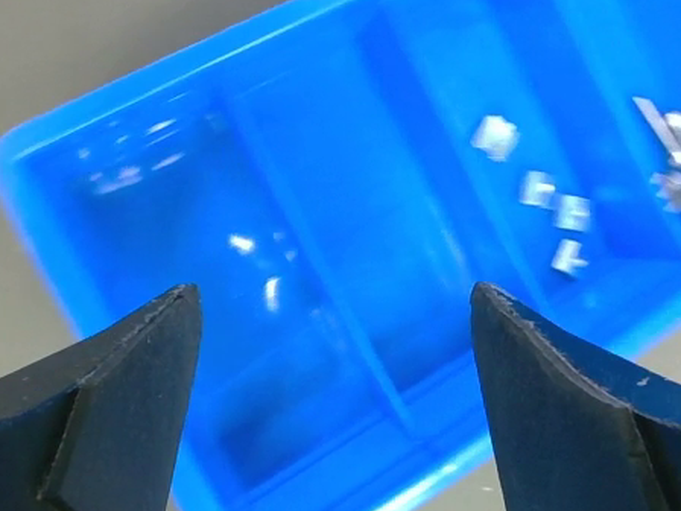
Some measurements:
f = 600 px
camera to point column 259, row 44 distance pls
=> 22.4 centimeters
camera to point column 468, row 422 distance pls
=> 26.2 centimeters
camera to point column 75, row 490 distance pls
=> 8.1 centimeters
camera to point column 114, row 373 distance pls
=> 9.3 centimeters
